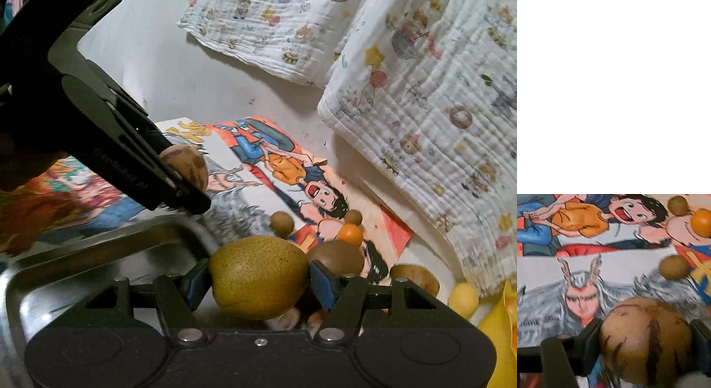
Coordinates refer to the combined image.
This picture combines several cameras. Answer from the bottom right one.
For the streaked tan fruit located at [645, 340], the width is 47 millimetres.
